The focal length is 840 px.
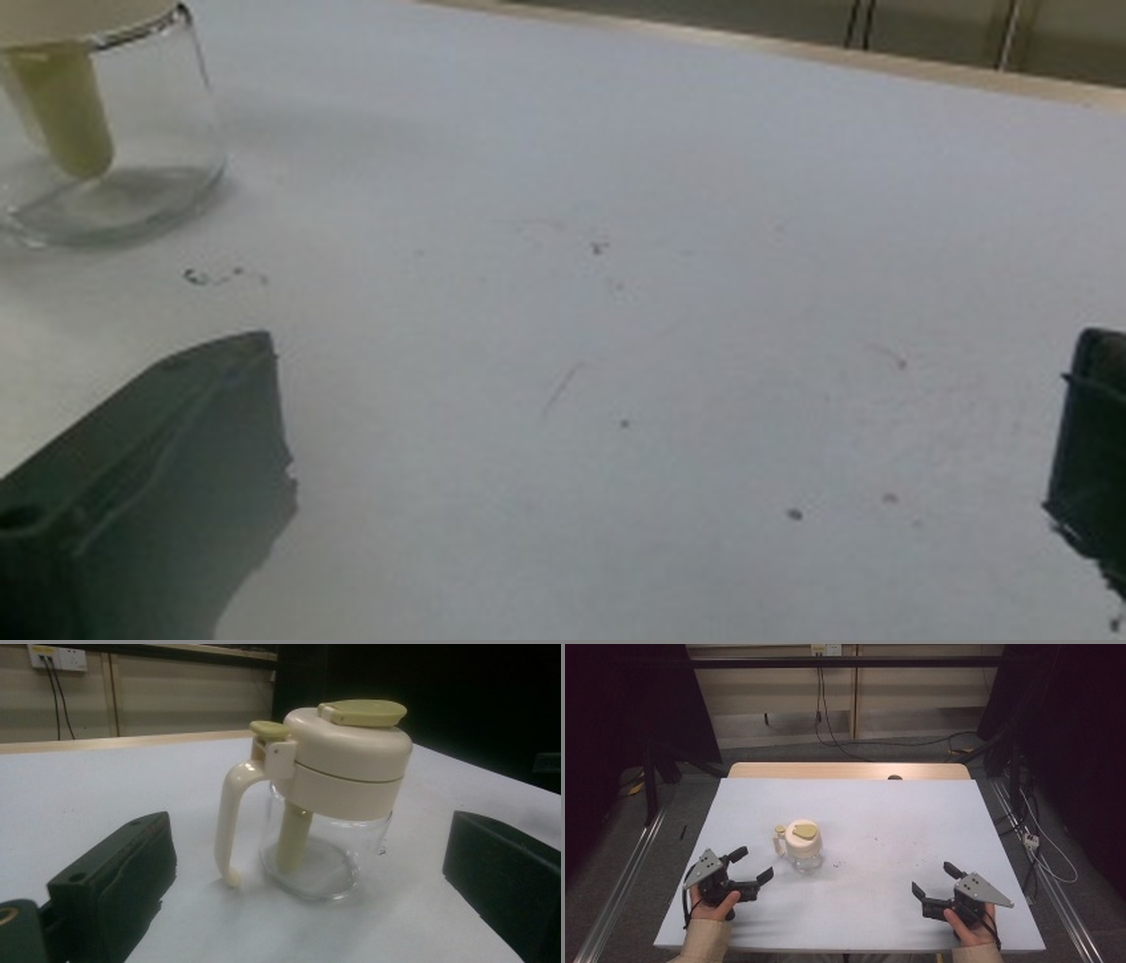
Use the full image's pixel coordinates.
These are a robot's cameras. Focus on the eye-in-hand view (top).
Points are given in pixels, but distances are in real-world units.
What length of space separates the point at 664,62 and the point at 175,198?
250 mm

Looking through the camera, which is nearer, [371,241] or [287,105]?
[371,241]

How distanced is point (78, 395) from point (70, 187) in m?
0.089

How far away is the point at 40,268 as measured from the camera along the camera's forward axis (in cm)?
28.2

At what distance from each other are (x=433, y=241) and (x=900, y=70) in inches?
13.09

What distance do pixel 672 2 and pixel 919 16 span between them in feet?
1.435

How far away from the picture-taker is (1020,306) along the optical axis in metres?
0.237

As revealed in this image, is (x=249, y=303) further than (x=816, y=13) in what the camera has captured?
No

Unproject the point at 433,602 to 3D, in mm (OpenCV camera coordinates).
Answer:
(-25, 55, 164)

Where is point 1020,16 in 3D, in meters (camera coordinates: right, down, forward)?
(0.730, -0.484, 1.300)

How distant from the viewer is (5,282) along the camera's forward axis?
0.903 ft

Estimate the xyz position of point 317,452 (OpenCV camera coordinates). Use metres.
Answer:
(-0.058, 0.032, 0.202)

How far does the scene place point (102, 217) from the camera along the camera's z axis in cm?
28.7

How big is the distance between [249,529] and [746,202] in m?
0.245

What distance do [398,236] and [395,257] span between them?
0.012m

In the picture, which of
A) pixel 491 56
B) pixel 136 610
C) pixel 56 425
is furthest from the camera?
pixel 491 56

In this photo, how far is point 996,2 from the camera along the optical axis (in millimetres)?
1308

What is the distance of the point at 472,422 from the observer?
207mm

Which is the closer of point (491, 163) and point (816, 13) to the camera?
point (491, 163)

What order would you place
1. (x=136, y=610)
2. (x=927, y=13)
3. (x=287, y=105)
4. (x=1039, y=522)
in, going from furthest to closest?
(x=927, y=13) → (x=287, y=105) → (x=1039, y=522) → (x=136, y=610)

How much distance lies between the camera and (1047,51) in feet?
4.289

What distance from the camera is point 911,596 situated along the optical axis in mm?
159

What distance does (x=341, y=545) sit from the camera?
0.583ft
